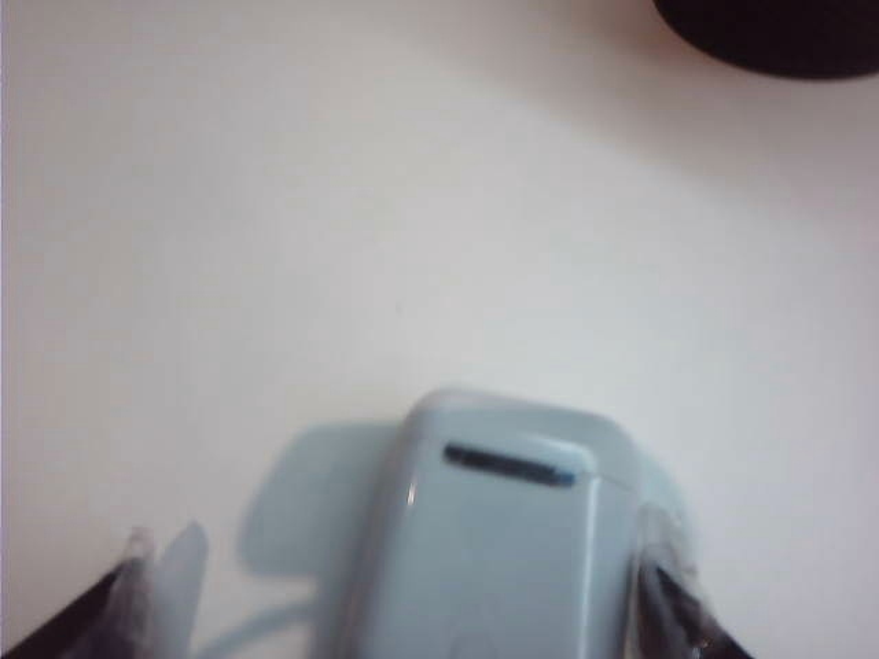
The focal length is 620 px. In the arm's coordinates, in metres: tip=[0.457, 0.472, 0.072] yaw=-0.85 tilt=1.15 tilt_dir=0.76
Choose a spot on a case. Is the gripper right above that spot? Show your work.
Case: at (495, 549)
Going straight down, the gripper lands at: (389, 571)
Error right in the picture ≈ 0.016 m
Error up in the picture ≈ 0.002 m
Picture right, in the arm's axes = (cos(yaw), sin(yaw)) = (cos(-0.85), sin(-0.85)) = (0.660, -0.751)
Picture up, in the arm's axes = (-sin(yaw), cos(yaw)) = (0.751, 0.660)
Move = error right × picture right + error up × picture up = 0.016 × (0.660, -0.751) + 0.002 × (0.751, 0.660) = (0.012, -0.011) m
New position = tip + move = (0.457, 0.472) + (0.012, -0.011) = (0.469, 0.461) m
Distance to move = √(0.012² + (-0.011)²) = 0.016 m
Lined up (within 0.02 m)? 0.016 < 0.02, so yes
